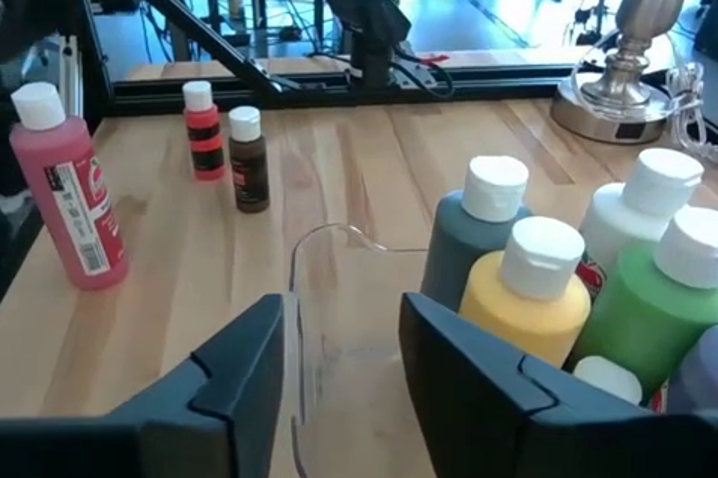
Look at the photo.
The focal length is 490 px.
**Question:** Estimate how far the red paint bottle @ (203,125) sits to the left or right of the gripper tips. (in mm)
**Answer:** Left by 113 mm

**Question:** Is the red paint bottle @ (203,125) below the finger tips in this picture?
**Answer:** No

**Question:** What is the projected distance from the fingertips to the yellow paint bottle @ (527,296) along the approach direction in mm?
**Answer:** 78 mm

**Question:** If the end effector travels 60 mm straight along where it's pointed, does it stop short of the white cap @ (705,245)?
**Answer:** Yes

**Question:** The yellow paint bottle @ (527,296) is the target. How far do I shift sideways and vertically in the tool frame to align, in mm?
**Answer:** Right by 77 mm, down by 37 mm

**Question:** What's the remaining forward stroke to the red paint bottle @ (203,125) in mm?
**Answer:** 394 mm

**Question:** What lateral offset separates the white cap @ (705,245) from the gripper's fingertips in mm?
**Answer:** Right by 144 mm

